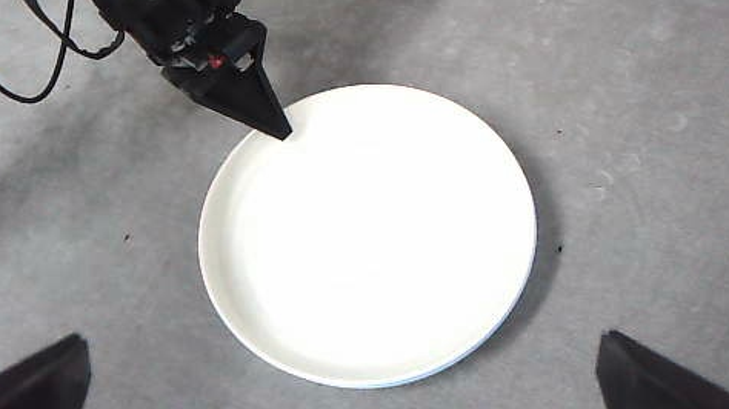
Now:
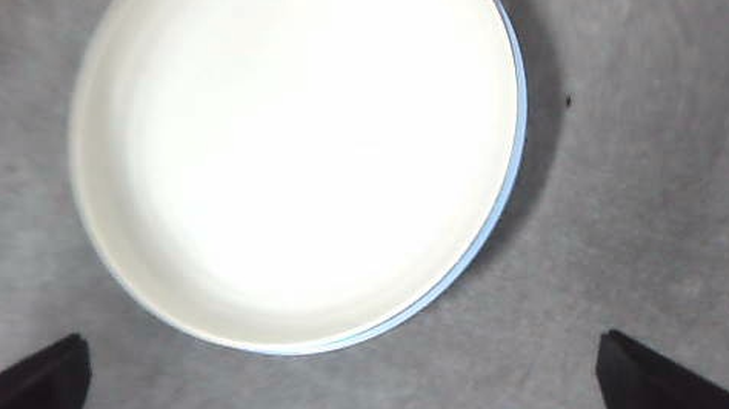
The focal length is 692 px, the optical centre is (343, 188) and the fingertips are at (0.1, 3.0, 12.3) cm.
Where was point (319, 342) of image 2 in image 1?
[361, 382]
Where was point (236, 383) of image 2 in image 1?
out of view
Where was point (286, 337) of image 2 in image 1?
[337, 377]
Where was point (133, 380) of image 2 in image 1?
[203, 407]
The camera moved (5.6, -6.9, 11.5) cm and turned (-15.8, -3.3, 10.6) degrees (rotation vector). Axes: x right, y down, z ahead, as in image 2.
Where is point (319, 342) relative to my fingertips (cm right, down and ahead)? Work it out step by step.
In image 1: (361, 382)
Lens distortion: small
Corrected for the turn = (361, 382) rotated by (15.8, 3.3, -10.6) degrees = (417, 178)
Disparity in y = 178 - 342 = -164 px
Pixels from centre = 178 - 188 = -10 px
Depth = (focal length · move down - pixels from centre · move ahead) / disparity = (692 · (-6.9) - (-10) · 11.5) / (-164) = (-4774.8 - (-115)) / (-164) = -4659.8 / (-164) = 28.4 cm
Right of the camera = (x - centre x) · depth / focal length = (319 - 343) · 28.4 / 692 = -1.0 cm
Down from the camera = (y - centre y) · depth / focal length = (342 - 188) · 28.4 / 692 = 6.3 cm
From the fingertips = (right, down, depth) - fingertips = (-1.0, 6.3, 28.4) - (0.1, 3.0, 12.3) = (-1.1, 3.3, 16.1) cm
Between the fingers? no
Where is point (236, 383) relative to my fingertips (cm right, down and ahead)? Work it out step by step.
In image 1: out of view, so can't triangulate
Depth ≈ 31.7 cm
Right of the camera = (x - centre x) · depth / focal length = (236 - 343) · 31.7 / 692 = -4.9 cm
Down from the camera = (y - centre y) · depth / focal length = (383 - 188) · 31.7 / 692 = 8.9 cm
From the fingertips = (right, down, depth) - fingertips = (-4.9, 8.9, 31.7) - (0.1, 3.0, 12.3) = (-5.0, 5.9, 19.4) cm
Between the fingers? no
